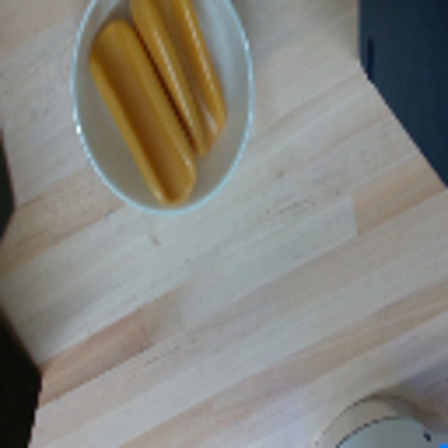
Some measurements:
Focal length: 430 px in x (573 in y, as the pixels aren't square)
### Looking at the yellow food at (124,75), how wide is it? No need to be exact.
3 cm.

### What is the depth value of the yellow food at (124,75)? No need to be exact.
27 cm.

